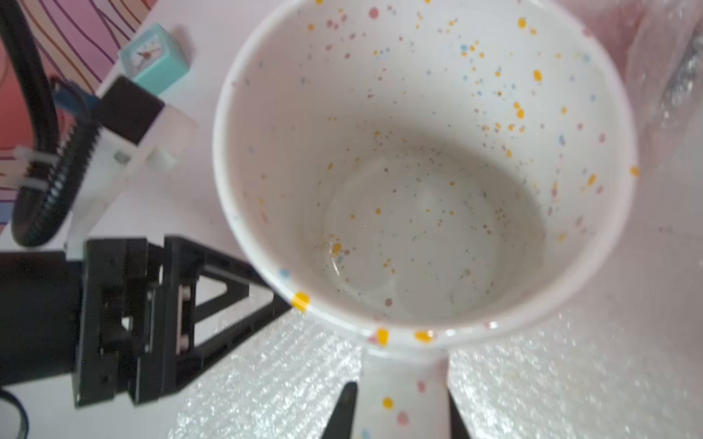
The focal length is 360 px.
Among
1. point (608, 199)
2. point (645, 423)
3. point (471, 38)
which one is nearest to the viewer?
point (608, 199)

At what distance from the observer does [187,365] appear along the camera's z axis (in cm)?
19.5

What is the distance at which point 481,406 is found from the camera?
0.24m

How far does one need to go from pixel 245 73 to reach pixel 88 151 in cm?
14.0

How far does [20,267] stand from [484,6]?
0.22 m

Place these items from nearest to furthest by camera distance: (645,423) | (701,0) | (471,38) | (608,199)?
(608,199) → (471,38) → (701,0) → (645,423)

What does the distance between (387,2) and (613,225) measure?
74 mm

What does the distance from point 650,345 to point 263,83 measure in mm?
262

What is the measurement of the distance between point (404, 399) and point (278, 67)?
0.08 m

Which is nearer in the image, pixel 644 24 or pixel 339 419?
pixel 339 419

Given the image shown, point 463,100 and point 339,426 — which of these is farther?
point 463,100

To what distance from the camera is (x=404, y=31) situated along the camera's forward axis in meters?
0.10

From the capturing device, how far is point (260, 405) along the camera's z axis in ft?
0.98

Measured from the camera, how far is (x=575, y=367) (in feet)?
0.73

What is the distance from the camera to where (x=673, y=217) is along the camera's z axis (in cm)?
22.1

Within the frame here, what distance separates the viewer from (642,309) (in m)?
0.21

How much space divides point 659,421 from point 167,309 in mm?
276

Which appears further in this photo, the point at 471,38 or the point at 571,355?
the point at 571,355

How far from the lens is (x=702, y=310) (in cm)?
20.2

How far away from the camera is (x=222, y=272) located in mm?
213

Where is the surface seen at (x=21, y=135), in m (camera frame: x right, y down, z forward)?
(-0.405, -0.101, 0.512)

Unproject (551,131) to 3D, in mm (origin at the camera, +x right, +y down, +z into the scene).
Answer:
(53, -22, 89)

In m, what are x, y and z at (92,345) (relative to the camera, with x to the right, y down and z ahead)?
(-0.111, 0.050, 0.181)
